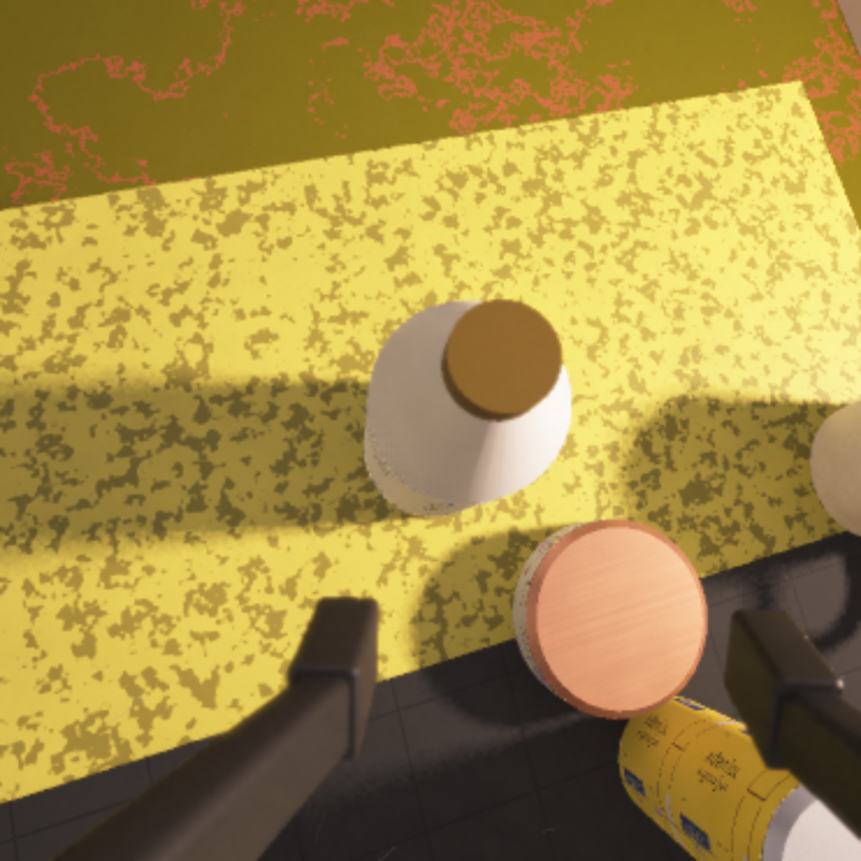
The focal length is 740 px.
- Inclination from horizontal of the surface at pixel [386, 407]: 61°
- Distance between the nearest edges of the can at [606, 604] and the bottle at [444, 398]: 4 centimetres
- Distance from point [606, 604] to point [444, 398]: 17 centimetres
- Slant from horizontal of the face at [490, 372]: 0°
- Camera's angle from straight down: 10°
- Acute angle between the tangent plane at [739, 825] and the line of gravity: 0°
